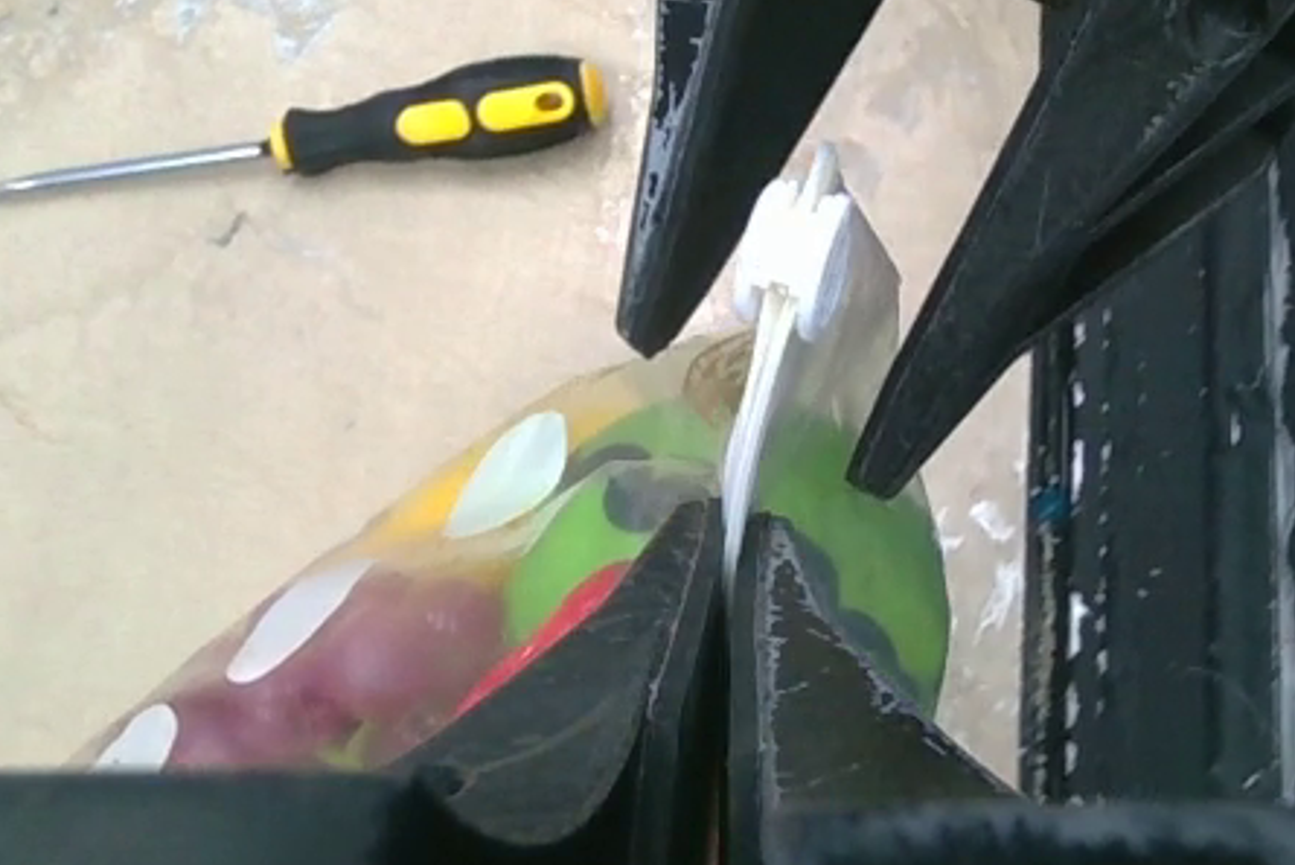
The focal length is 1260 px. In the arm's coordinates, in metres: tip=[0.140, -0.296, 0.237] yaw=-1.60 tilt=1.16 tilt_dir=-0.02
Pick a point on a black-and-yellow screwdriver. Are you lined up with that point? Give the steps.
Black-and-yellow screwdriver: at (504, 109)
Going straight down, the gripper lands at: (779, 660)
Error right in the picture ≈ -0.085 m
Error up in the picture ≈ 0.161 m
Picture right, in the arm's axes = (cos(yaw), sin(yaw)) = (cos(-1.60), sin(-1.60)) = (-0.029, -1.000)
Picture up, in the arm's axes = (-sin(yaw), cos(yaw)) = (1.000, -0.029)
Move = error right × picture right + error up × picture up = -0.085 × (-0.029, -1.000) + 0.161 × (1.000, -0.029) = (0.163, 0.080) m
Goal = tip + move = (0.140, -0.296) + (0.163, 0.080) = (0.303, -0.216) m
Distance to move = √(0.163² + 0.080²) = 0.182 m
Lined up (within 0.02 m)? 0.182 ≥ 0.02, so no
